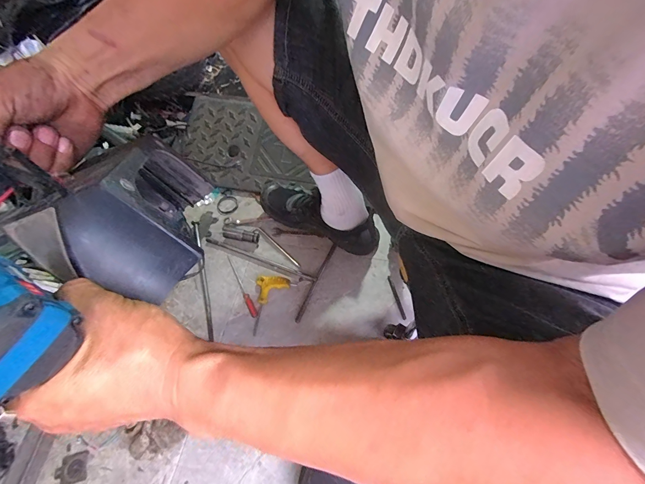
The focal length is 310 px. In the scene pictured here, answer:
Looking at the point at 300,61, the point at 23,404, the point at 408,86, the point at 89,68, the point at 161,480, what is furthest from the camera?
the point at 161,480

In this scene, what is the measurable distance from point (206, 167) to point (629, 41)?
80.7 cm

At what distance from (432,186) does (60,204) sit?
290mm

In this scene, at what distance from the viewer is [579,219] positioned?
169 mm

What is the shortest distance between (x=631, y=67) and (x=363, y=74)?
192 millimetres

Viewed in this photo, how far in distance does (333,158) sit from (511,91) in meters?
0.296

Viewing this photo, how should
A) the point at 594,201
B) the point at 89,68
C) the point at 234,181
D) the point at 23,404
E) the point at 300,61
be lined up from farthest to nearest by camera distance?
the point at 234,181 → the point at 300,61 → the point at 89,68 → the point at 23,404 → the point at 594,201

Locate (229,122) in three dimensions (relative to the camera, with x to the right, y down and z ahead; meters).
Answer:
(-0.250, -0.323, 0.840)

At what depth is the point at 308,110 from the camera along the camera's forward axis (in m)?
0.423

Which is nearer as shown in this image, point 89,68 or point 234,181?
point 89,68

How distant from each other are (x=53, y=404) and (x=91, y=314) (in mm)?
53

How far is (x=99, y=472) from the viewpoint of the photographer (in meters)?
0.504

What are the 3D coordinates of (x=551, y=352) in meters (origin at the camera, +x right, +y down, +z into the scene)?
(0.122, 0.059, 0.166)

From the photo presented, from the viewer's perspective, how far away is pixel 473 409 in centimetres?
14.3

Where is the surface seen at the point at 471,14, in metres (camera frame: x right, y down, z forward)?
(0.078, -0.119, 0.162)

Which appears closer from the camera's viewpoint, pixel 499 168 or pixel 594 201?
pixel 594 201

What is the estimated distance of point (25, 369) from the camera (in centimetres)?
16.3

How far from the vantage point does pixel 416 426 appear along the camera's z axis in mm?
148

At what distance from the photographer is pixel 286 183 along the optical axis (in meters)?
0.771

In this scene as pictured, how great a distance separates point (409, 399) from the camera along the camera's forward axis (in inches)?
6.02

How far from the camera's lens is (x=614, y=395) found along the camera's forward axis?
0.417ft

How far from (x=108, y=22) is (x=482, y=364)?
415 mm
